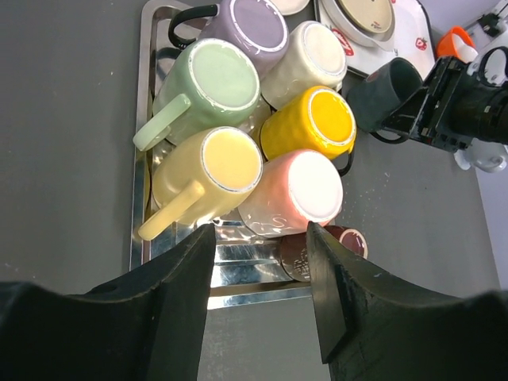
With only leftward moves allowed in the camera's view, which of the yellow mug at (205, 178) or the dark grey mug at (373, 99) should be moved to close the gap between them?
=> the dark grey mug
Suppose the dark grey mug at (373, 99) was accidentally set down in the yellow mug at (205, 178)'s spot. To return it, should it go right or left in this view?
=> right
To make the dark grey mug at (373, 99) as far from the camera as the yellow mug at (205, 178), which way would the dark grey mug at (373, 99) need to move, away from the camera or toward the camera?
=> toward the camera
